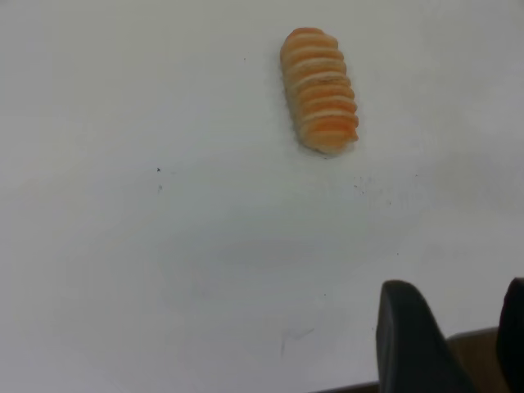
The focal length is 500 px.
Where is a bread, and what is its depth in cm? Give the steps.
Position in the image: (321, 96)
Edges: (288, 98), (350, 82)
Span in the image = √((350 - 288)² + (98 - 82)²) = 64 px
Physical span ≈ 6.2 cm
Distance = focal length × physical span / span in the image = 500 × 6.2 / 64 = 48.4 cm
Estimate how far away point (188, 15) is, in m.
0.59
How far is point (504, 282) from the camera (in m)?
0.44
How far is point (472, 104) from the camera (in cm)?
51.6
